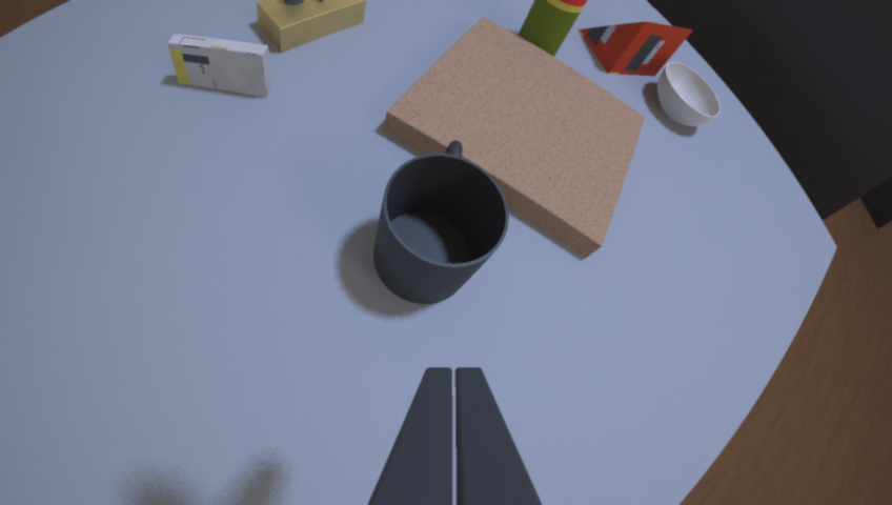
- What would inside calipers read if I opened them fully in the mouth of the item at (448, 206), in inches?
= 3
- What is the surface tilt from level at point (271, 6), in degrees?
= 0
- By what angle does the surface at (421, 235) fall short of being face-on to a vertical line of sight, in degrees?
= 0
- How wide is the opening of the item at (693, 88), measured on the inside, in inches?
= 4
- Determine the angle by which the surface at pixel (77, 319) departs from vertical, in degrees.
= 90
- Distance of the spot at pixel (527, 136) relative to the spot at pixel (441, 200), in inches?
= 5
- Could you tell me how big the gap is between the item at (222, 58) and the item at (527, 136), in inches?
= 5
